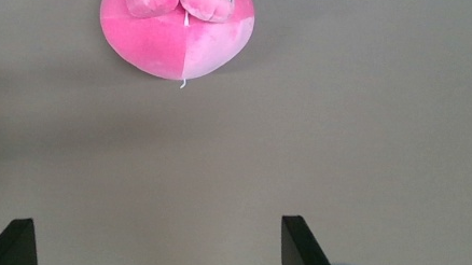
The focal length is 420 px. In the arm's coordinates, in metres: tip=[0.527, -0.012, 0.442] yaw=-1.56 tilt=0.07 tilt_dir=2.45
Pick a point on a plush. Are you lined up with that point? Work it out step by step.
Plush: pixel (176, 13)
Going straight down, the gripper lands at: (187, 74)
Offset right in the image ≈ -0.009 m
Offset up in the image ≈ 0.073 m
Image right, in the arm's axes = (cos(yaw), sin(yaw)) = (cos(-1.56), sin(-1.56)) = (0.011, -1.000)
Image up, in the arm's axes = (-sin(yaw), cos(yaw)) = (1.000, 0.011)
Move = offset right × image right + offset up × image up = -0.009 × (0.011, -1.000) + 0.073 × (1.000, 0.011) = (0.073, 0.010) m
Goal = tip + move = (0.527, -0.012) + (0.073, 0.010) = (0.600, -0.002) m
Distance to move = √(0.073² + 0.010²) = 0.074 m
Lined up (within 0.02 m)? 0.074 ≥ 0.02, so no
